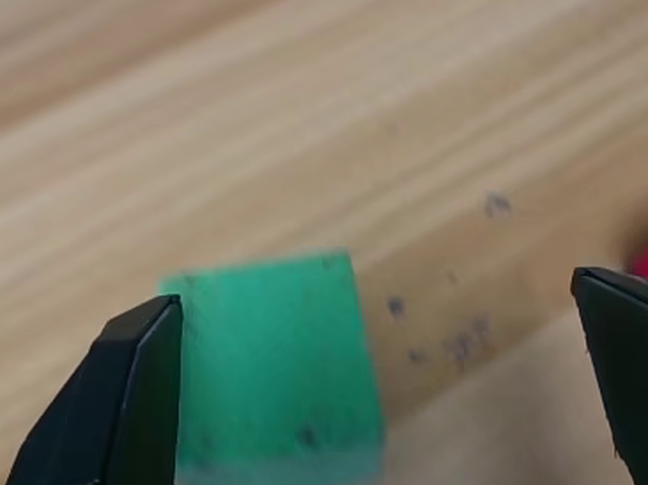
What is the distance between the camera and the spot at (34, 207)?
A) 38.5 cm
B) 9.8 cm
C) 19.5 cm
C) 19.5 cm
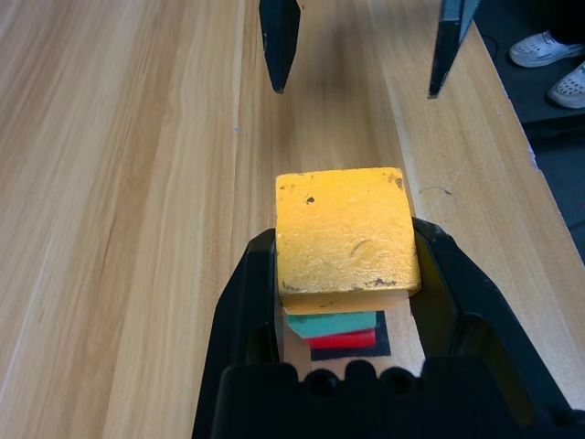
What is the distance between the camera and the spot at (272, 123)?
A) 32.1 cm
B) 15.7 cm
A) 32.1 cm
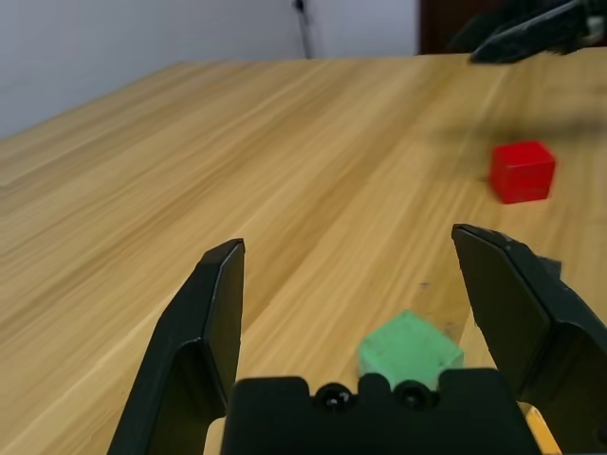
What is the distance between the camera and the spot at (410, 30)?
A) 163.8 cm
B) 48.3 cm
C) 88.9 cm
D) 301.7 cm
A) 163.8 cm
